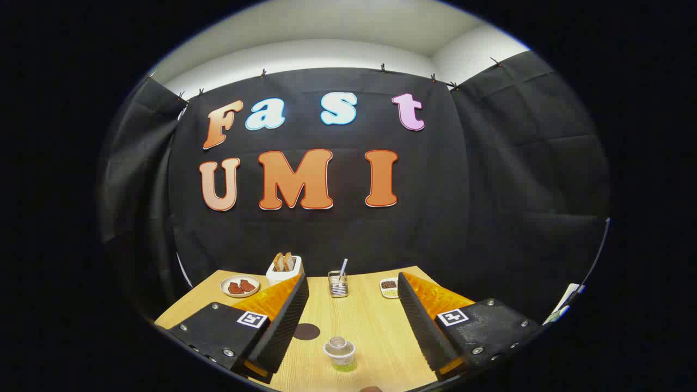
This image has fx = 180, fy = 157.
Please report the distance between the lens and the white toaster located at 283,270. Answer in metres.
0.586 metres
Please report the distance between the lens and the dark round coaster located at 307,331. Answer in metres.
0.394 metres
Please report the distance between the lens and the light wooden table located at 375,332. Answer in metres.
0.396 metres
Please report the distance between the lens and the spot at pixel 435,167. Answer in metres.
0.853 metres
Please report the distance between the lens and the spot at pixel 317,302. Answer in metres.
0.580 metres
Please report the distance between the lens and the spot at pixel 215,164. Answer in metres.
0.756 metres
